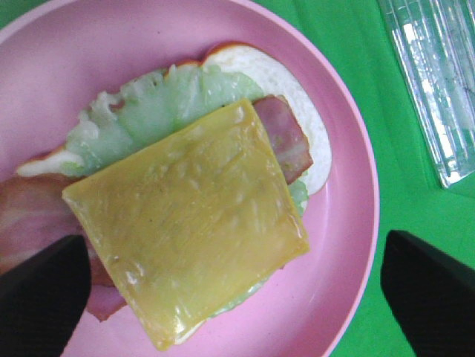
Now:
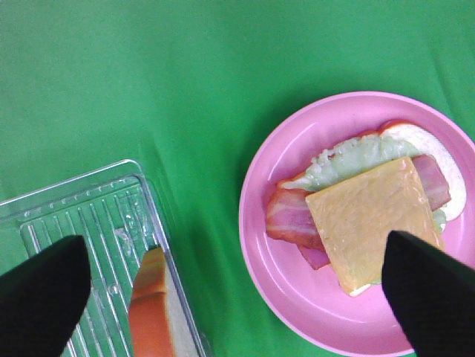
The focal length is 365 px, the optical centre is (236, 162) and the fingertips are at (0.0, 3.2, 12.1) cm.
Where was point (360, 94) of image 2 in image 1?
out of view
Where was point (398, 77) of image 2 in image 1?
out of view
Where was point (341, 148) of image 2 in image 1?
[134, 89]
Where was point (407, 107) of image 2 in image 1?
[244, 18]
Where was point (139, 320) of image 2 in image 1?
out of view
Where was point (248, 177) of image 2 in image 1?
out of view
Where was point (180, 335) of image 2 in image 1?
out of view
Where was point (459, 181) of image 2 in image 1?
[320, 134]
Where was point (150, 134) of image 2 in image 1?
out of view
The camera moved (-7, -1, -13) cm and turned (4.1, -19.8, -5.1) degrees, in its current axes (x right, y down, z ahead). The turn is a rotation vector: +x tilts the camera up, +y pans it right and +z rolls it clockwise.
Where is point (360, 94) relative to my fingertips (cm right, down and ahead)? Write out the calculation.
Same point in image 1: out of view, so can't triangulate
Depth by eye ≈ 29.2 cm
Right of the camera = (x - centre x) · depth / focal length = (360 - 236) · 29.2 / 365 = 9.9 cm
Down from the camera = (y - centre y) · depth / focal length = (94 - 162) · 29.2 / 365 = -5.4 cm
Offset = (right, down, depth) - fingertips = (9.9, -5.4, 29.2) - (0.0, 3.2, 12.1) = (9.9, -8.6, 17.1) cm
Would the fingertips close on that exact spot? no
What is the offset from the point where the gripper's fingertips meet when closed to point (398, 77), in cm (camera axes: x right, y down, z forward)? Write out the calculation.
Same point in image 1: out of view, so can't triangulate
Depth by eye ≈ 32.3 cm
Right of the camera ≈ 14.2 cm
Down from the camera ≈ -7.4 cm
Offset = (right, down, depth) - fingertips = (14.2, -7.4, 32.3) - (0.0, 3.2, 12.1) = (14.2, -10.6, 20.2) cm
Would the fingertips close on that exact spot? no
